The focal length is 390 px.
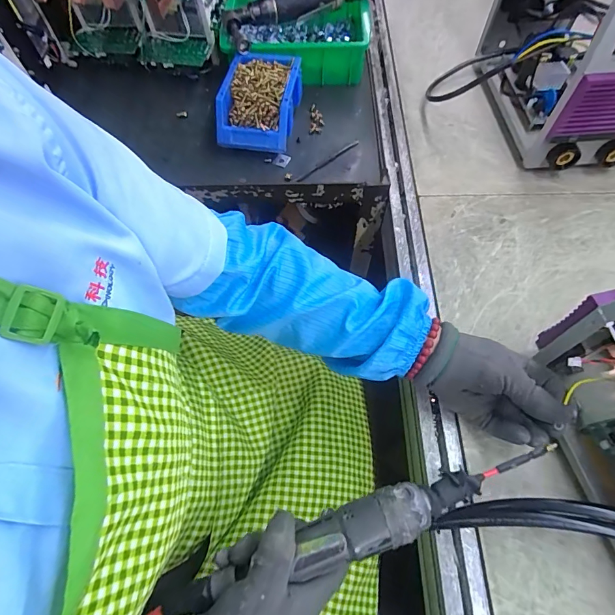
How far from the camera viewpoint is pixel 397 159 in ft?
2.002

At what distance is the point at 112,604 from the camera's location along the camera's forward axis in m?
0.212

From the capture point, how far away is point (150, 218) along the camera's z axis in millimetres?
273

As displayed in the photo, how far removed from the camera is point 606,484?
1.245 feet

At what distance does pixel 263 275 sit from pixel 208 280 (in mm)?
55

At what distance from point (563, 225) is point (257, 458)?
0.513m

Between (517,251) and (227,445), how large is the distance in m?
0.444

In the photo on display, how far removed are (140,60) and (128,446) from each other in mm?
681

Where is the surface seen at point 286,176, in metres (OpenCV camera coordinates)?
(-0.030, -0.194, 0.573)

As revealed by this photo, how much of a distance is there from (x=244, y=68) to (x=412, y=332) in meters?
0.489

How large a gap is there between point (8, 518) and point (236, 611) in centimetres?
17.0

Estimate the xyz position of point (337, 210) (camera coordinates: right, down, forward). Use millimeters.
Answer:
(48, -155, 615)

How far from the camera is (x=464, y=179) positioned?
580 millimetres

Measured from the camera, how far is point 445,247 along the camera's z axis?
524mm

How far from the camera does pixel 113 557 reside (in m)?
0.217

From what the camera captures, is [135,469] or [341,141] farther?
[341,141]

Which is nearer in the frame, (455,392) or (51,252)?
(51,252)

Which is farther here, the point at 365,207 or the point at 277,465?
the point at 365,207

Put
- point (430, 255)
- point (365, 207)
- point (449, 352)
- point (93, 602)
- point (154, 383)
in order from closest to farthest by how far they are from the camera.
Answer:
1. point (93, 602)
2. point (154, 383)
3. point (449, 352)
4. point (430, 255)
5. point (365, 207)

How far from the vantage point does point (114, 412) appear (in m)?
0.226

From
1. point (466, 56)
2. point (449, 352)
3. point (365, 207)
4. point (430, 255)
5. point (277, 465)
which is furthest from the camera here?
point (466, 56)

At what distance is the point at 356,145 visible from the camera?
23.64 inches

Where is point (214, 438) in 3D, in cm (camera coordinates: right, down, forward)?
(-10.1, 14.2, 42.3)
